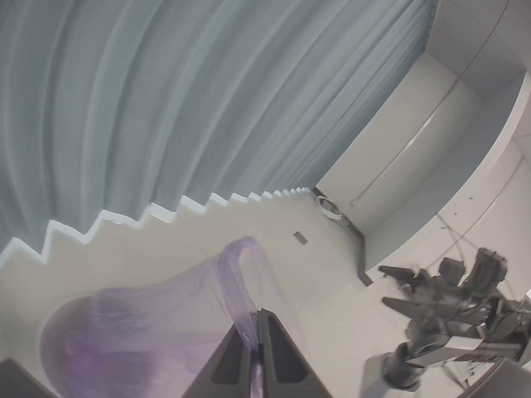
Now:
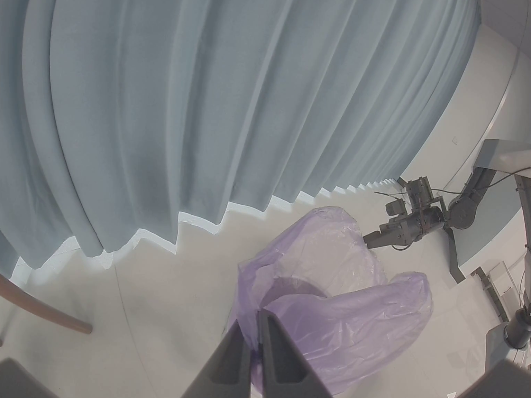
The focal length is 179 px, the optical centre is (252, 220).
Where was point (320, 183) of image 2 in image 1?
[209, 191]
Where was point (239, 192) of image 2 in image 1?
[110, 200]
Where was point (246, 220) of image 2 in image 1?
[119, 229]
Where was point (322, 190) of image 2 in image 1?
[214, 197]
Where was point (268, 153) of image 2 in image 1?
[131, 161]
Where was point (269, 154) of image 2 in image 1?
[131, 162]
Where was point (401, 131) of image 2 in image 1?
[310, 143]
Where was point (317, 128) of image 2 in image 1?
[190, 135]
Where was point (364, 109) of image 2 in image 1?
[251, 117]
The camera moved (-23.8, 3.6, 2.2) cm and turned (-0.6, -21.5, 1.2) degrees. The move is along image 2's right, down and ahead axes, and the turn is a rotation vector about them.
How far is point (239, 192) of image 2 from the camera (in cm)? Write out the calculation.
Match in image 1: (110, 200)
Lens distortion: too large to triangulate
Estimated depth ≈ 69.3 cm
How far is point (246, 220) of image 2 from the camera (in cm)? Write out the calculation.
Match in image 1: (119, 229)
Lens distortion: too large to triangulate
Estimated depth ≈ 73.2 cm
